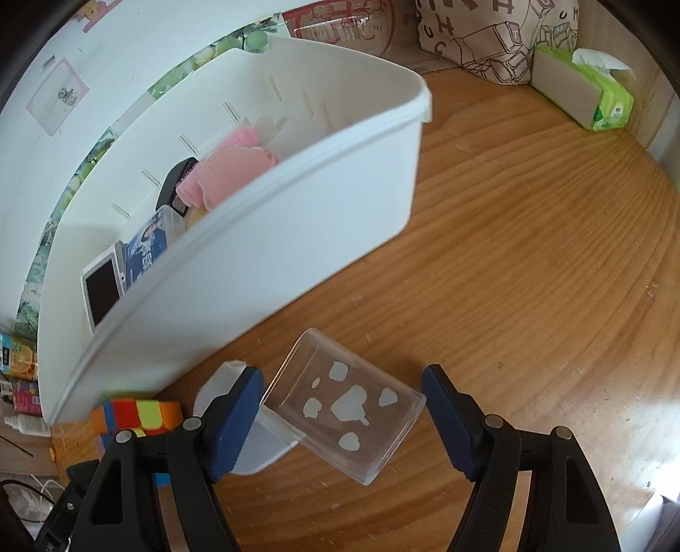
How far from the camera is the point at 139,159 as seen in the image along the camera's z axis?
0.19 metres

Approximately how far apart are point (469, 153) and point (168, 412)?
0.27 m

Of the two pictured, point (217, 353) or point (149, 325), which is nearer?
point (149, 325)

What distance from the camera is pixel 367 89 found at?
92mm

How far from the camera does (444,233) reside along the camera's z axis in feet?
0.46

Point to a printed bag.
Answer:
(488, 37)

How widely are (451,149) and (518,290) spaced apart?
0.362 feet

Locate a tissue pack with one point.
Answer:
(595, 93)

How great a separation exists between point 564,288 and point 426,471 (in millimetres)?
126

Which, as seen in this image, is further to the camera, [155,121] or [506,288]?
[155,121]

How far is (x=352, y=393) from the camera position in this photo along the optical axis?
12.1cm

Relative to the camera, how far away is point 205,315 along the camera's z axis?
0.10m

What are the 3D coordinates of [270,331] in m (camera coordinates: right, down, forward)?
(-0.042, 0.018, 0.145)

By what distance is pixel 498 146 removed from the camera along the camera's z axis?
0.485 feet

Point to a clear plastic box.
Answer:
[352,404]

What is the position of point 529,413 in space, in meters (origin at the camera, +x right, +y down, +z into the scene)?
(0.095, 0.058, 0.101)

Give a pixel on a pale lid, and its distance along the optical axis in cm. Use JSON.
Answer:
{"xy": [254, 449], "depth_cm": 10.7}

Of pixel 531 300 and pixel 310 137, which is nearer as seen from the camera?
pixel 531 300

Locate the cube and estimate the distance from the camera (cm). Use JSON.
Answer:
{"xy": [135, 415], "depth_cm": 10.5}

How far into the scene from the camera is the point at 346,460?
11.2cm

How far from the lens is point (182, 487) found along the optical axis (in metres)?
0.04
